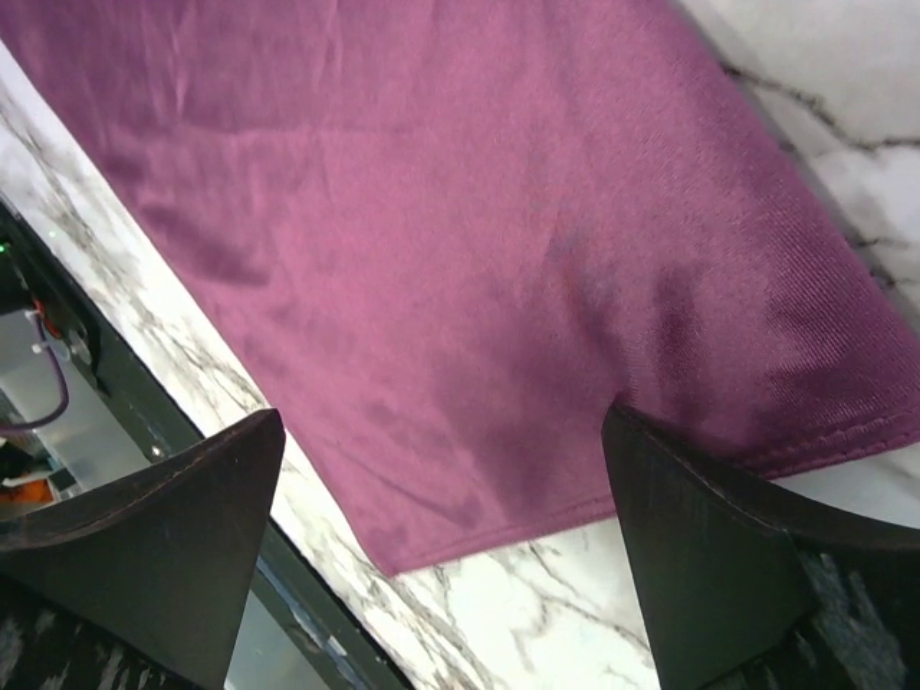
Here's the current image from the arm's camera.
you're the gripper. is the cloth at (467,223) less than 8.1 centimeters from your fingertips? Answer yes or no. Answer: Yes.
